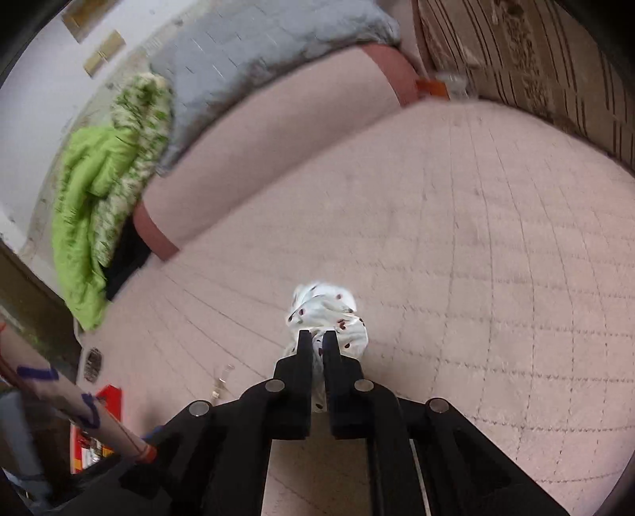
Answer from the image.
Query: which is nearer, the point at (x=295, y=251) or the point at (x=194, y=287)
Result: The point at (x=295, y=251)
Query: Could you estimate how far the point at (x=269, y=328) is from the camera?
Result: 23.1 centimetres
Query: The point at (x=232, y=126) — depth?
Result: 41.9 centimetres
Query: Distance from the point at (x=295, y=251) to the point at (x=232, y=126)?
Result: 34.5 centimetres
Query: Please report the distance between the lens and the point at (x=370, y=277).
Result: 20.9 centimetres
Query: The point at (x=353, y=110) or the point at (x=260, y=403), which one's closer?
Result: The point at (x=260, y=403)
